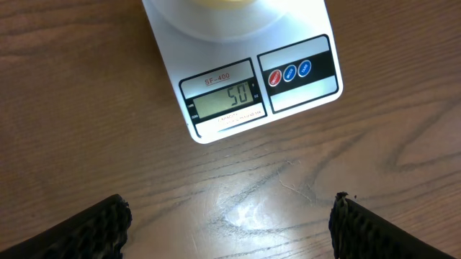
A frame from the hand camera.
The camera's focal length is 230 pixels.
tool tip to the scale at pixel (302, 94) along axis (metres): 0.139
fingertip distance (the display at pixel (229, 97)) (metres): 0.131
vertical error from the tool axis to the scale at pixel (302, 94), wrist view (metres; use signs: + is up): 0.006
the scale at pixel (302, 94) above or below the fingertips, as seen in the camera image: above
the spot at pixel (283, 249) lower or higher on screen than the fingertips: lower
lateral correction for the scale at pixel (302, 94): right
